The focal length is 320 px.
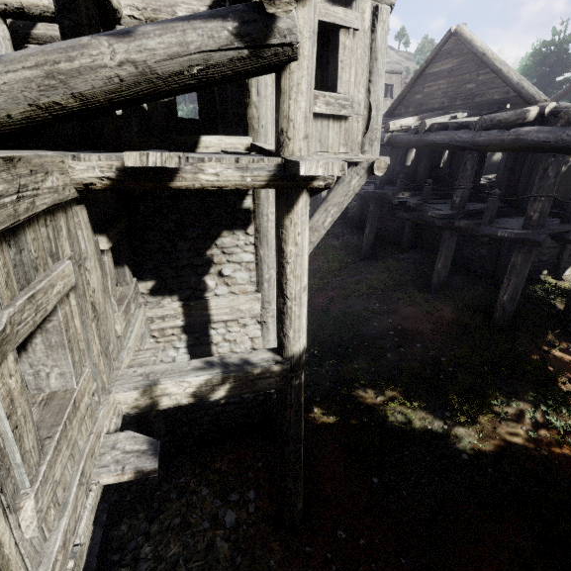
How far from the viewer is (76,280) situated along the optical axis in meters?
3.05

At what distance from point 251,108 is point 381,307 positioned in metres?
7.58

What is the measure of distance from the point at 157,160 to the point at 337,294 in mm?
9875

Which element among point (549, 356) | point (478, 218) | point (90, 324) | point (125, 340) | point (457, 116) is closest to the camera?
point (90, 324)

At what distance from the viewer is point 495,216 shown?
8.77 metres

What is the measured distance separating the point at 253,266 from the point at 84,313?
3.42m

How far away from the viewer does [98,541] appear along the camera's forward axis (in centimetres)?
609

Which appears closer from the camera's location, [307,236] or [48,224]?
[48,224]

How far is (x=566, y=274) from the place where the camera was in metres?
11.8

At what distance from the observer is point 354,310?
35.6ft

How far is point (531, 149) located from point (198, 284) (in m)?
8.59

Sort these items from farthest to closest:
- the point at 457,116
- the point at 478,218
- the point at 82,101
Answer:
1. the point at 457,116
2. the point at 478,218
3. the point at 82,101

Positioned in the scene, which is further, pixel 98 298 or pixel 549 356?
pixel 549 356

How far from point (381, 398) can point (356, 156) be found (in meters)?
5.58

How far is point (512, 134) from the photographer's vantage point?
8.10m

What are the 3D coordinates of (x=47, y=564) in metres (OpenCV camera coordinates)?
(-1.66, 1.94, 2.27)

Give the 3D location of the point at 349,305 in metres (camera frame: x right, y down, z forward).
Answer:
(2.25, 0.68, 11.17)

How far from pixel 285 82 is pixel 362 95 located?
3119mm

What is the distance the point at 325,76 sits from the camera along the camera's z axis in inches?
287

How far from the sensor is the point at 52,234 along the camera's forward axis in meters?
2.67

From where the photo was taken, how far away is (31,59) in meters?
2.50

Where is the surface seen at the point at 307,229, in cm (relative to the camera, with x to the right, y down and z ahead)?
(27, -72, 397)

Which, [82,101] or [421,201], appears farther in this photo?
[421,201]
